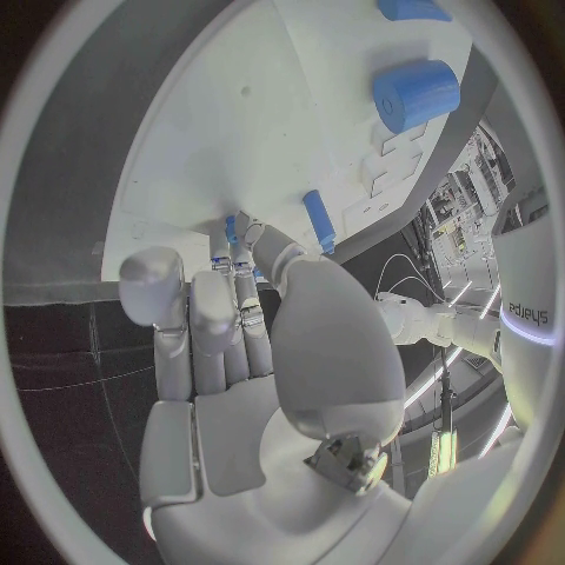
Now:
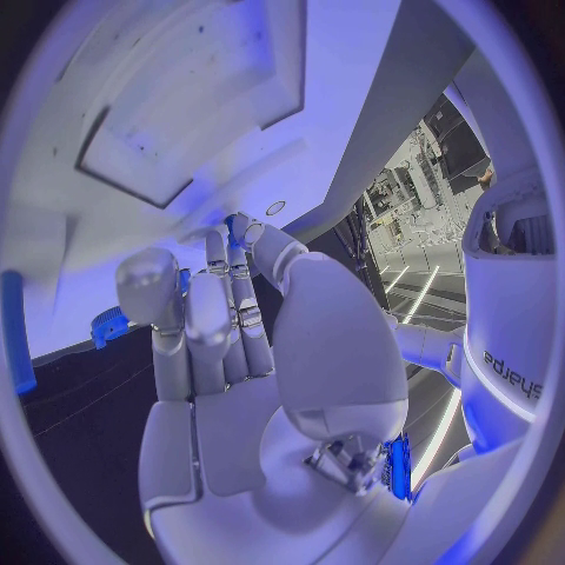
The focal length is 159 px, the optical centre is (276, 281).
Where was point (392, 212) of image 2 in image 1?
[455, 219]
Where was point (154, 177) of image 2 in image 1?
[378, 188]
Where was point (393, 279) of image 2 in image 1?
[455, 295]
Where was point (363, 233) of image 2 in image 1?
[426, 238]
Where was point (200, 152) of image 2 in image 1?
[388, 184]
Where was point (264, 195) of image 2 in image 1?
[382, 200]
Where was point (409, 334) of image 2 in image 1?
[463, 324]
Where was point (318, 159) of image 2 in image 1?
[406, 183]
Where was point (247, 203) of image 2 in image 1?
[375, 202]
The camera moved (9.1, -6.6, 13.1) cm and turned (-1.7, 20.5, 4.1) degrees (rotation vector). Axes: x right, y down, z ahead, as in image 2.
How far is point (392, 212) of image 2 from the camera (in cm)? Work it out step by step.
In image 1: (455, 219)
Lens distortion: too large to triangulate
Depth by eye ≈ 263.8 cm
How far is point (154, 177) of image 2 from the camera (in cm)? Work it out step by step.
In image 1: (378, 188)
Lens distortion: too large to triangulate
Depth by eye ≈ 3.9 cm
